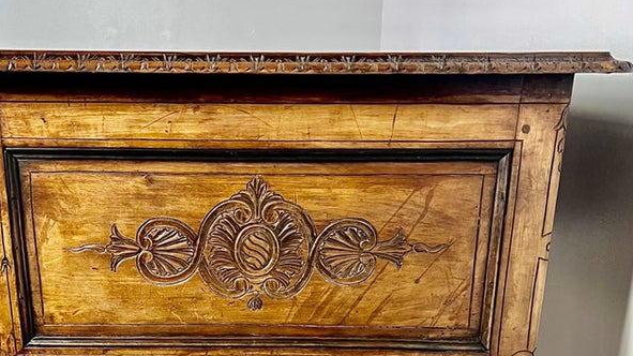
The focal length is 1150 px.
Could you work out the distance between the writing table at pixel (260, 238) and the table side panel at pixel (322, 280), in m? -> roughly 0.10 metres
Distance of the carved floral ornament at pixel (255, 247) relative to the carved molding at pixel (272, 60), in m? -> roughly 0.26 metres
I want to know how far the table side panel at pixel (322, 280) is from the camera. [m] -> roughly 1.53 metres
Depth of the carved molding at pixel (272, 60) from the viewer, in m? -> roughly 1.38 metres
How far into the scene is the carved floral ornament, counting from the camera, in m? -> roughly 1.51 metres
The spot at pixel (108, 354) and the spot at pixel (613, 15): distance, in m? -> roughly 0.89 metres
